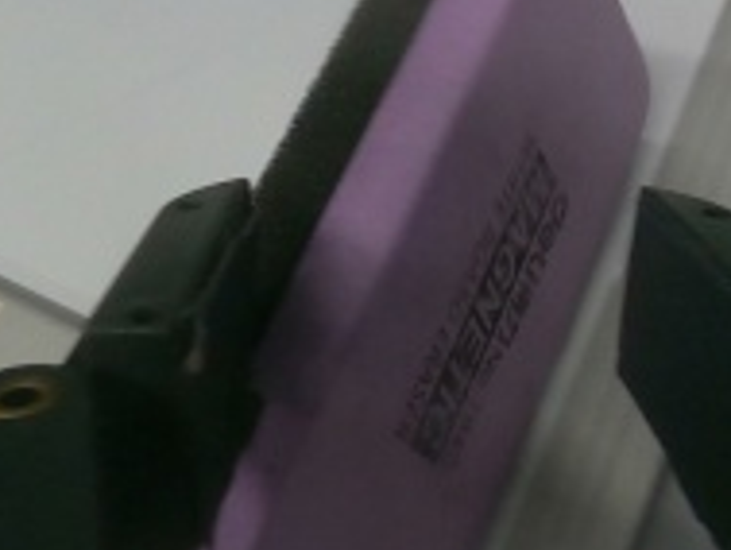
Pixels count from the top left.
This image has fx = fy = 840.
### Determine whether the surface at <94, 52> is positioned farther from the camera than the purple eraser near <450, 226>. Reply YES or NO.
YES.

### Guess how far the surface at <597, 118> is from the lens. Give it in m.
Estimated at 0.127 m.

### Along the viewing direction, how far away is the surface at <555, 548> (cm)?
That's 13.2 cm.

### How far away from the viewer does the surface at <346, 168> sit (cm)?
Its depth is about 9.4 cm.

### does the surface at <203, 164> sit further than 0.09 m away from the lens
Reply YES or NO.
YES.

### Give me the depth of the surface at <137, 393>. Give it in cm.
7.0 cm from the camera.

